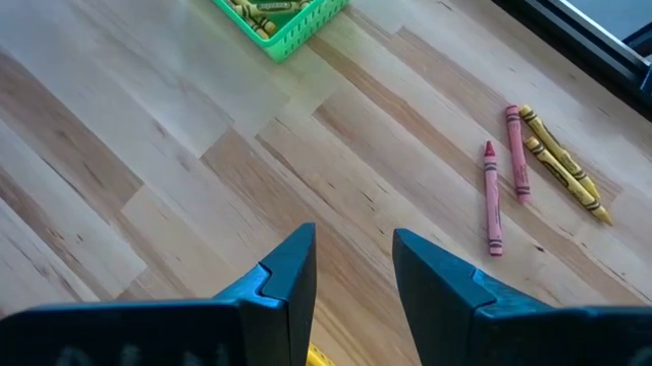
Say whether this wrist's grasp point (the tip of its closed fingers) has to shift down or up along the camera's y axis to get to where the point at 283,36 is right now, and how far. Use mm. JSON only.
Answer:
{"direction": "up", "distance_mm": 121}

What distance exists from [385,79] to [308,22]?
7.9 centimetres

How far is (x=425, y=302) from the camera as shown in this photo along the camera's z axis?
0.264 feet

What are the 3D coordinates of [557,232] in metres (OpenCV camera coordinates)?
(0.180, 0.039, 0.262)

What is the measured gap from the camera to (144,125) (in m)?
0.278

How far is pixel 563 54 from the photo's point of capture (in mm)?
282

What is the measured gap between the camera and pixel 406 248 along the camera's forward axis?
0.299ft

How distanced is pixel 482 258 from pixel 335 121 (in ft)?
0.530

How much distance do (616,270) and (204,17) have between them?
0.402 meters

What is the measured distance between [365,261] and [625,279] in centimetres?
20.4

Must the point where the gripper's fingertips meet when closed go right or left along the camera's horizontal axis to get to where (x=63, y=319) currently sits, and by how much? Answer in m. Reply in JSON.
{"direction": "left", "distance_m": 0.040}

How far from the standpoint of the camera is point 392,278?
25.9 cm

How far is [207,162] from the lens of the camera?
27.3 centimetres

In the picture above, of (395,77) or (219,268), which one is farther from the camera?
(395,77)

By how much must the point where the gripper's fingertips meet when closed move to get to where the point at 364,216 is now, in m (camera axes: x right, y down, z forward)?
(0.015, 0.008, 0.157)

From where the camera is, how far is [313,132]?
10.86 inches

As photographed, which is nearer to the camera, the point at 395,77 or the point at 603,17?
the point at 395,77

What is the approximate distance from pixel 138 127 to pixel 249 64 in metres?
0.108

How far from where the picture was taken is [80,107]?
0.280 m

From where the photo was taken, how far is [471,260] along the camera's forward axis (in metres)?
0.260

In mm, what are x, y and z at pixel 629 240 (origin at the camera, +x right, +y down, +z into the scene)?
(236, 46, 261)

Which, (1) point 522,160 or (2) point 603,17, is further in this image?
(2) point 603,17

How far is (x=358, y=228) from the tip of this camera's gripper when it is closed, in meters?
0.157

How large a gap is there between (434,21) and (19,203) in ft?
1.251

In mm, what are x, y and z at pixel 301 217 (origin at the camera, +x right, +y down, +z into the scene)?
(-25, 27, 266)
